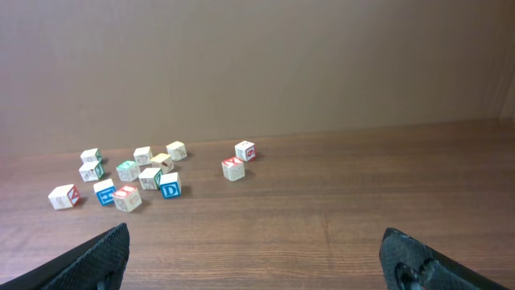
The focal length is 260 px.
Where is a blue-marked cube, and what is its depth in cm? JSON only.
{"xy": [170, 181], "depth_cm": 43.7}
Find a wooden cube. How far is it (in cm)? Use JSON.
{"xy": [63, 196], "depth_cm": 44.0}
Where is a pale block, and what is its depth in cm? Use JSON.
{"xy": [233, 166], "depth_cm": 46.5}
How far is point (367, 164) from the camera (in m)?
0.468
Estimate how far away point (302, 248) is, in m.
0.318
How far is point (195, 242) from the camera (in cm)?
34.6
